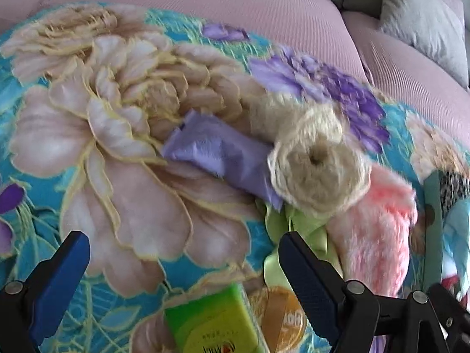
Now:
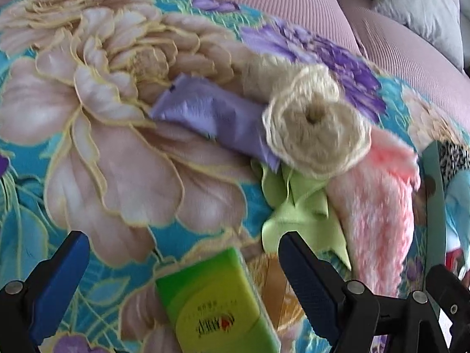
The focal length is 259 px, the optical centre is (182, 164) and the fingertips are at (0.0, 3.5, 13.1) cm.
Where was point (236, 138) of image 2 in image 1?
[243, 178]
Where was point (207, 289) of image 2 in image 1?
[211, 320]
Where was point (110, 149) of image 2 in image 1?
[123, 184]
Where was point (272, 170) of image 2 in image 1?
[275, 210]
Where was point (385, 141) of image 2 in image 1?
[384, 179]
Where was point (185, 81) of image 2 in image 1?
[195, 119]
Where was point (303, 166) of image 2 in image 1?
[305, 206]
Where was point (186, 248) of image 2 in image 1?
[193, 281]
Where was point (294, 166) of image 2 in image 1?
[296, 206]
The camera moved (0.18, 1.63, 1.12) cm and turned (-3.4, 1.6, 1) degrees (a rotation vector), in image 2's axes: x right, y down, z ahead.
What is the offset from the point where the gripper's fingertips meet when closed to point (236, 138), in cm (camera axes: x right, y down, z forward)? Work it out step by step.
Match in image 1: (243, 178)
Lens distortion: small
With the camera's turn undone = (243, 178) rotated by (3.4, -1.6, -1) degrees = (235, 162)
Parallax in y = 162 - 138 = 24 px
Pixels from centre = 162 - 164 = -2 px
Depth = (focal length * move down - pixels from centre * move ahead) / parallax = (259 * 1.63 - (-2) * 1.12) / 24 = (422.17 - (-2.24)) / 24 = 424.41 / 24 = 17.7 cm
Right of the camera = (x - centre x) * depth / focal length = (236 - 182) * 17.7 / 259 = 3.7 cm
Down from the camera = (y - centre y) * depth / focal length = (138 - 164) * 17.7 / 259 = -1.8 cm
Offset = (right, down, depth) - fingertips = (3.7, -1.8, 17.7) - (0.0, 3.5, 13.1) = (3.7, -5.3, 4.6) cm
Is that point where the fingertips would close? no
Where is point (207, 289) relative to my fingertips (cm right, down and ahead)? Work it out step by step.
Match in image 1: (211, 320)
Lens distortion: too large to triangulate
Depth by eye: about 11.6 cm
Right of the camera: about 1.2 cm
Down from the camera: about 6.1 cm
Offset = (right, down, depth) - fingertips = (1.2, 6.1, 11.6) - (0.0, 3.5, 13.1) = (1.2, 2.6, -1.5) cm
Is that point where the fingertips would close? no
